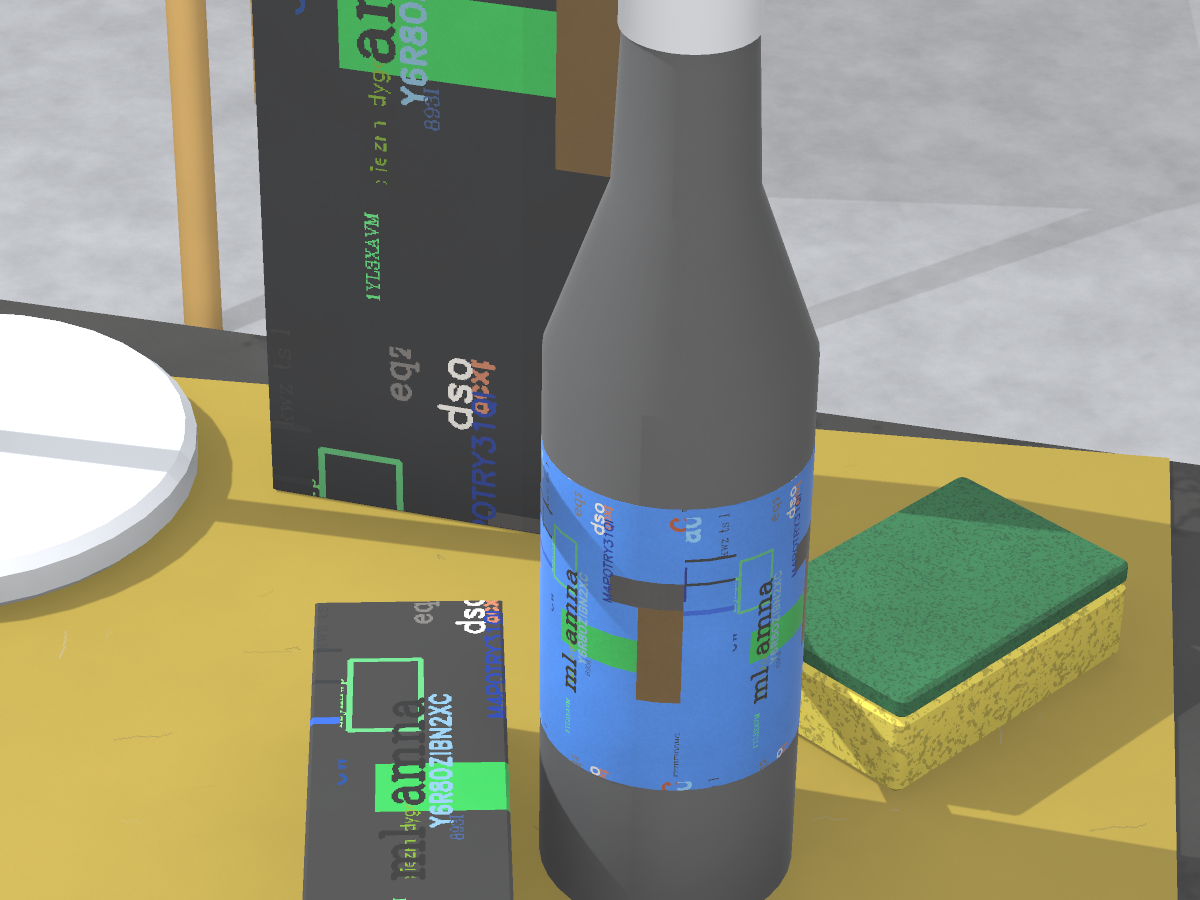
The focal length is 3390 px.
I'd like the distance from the camera to the sponge seen at 948,628.

around 32.8 inches

What depth would a depth sensor at the camera report for the point at 648,107?

around 27.1 inches

The point at 65,740 and the point at 242,2: which is further from the camera?

the point at 242,2

What's the z-distance of the point at 569,621 from the camera?

around 29.5 inches

Let me know the depth of the point at 703,656.

around 29.1 inches

Is the point at 536,319 in excess of 70 inches from the lens? True or false?

false

Is it more than 200 inches from the camera to the point at 229,197? True or false?

false

